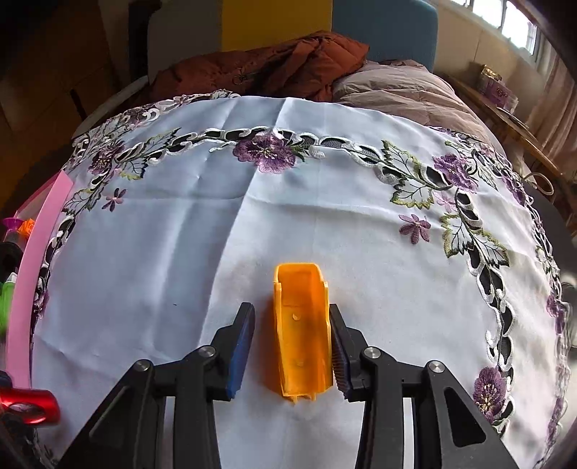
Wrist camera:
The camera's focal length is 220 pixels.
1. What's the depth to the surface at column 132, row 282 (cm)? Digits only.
12.3
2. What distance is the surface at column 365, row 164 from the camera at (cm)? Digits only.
17.9
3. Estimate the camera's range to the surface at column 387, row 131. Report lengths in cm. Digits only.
21.2
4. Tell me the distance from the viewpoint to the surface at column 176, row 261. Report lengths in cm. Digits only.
13.2
